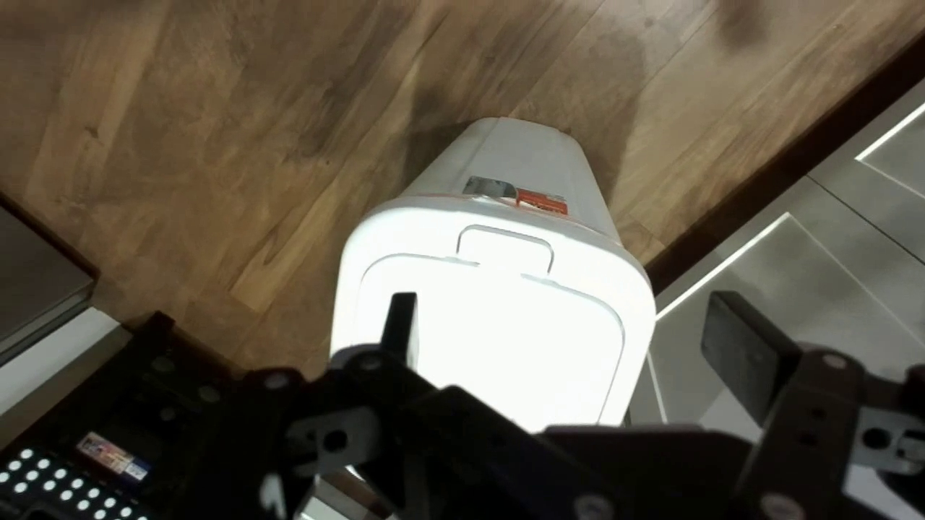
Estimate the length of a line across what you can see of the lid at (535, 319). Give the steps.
Actual size ~ 30.4 cm
Edges: (346, 244), (641, 362)
Size in the image = sqrt((641 - 346)**2 + (362 - 244)**2) = 318 px
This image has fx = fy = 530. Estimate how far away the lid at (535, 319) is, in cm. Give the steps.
Distance from the camera = focal length * actual size / size in the image = 530 * 30.4 / 318 = 50.7 cm
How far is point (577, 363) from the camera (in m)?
0.523
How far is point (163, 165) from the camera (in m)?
1.173
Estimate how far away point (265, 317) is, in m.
1.328
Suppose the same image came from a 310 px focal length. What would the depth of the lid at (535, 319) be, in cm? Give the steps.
Distance from the camera = focal length * actual size / size in the image = 310 * 30.4 / 318 = 29.6 cm
